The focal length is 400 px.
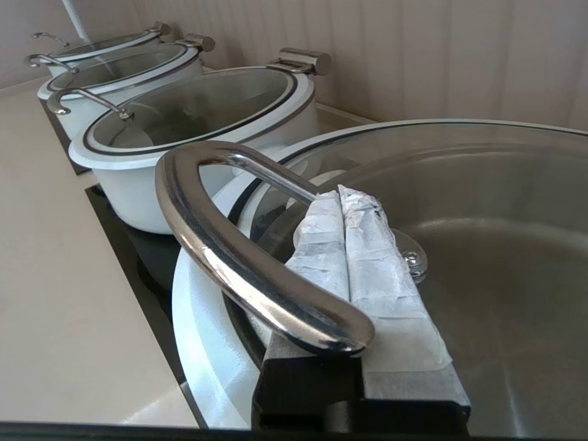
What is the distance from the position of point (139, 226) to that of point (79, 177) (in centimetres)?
27.9

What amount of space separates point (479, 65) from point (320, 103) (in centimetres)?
32.7

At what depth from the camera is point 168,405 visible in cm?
31.9

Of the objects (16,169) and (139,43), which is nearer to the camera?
(16,169)

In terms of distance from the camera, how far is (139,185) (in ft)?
1.493

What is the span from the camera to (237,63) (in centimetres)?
92.9

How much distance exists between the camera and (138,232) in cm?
53.1

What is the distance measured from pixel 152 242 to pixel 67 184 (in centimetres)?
29.8

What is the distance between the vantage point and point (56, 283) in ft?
1.562

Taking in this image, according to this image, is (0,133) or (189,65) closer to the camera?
(189,65)

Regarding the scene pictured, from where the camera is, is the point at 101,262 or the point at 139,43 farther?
the point at 139,43

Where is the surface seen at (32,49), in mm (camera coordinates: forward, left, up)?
(1346, 875, 573)

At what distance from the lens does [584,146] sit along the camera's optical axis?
28.6cm

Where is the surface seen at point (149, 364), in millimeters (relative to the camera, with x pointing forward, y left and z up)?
(355, 129, -129)

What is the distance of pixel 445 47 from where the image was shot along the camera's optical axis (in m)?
0.469

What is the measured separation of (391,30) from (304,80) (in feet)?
0.443

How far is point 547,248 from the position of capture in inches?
11.11

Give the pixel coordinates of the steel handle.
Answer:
[234,245]
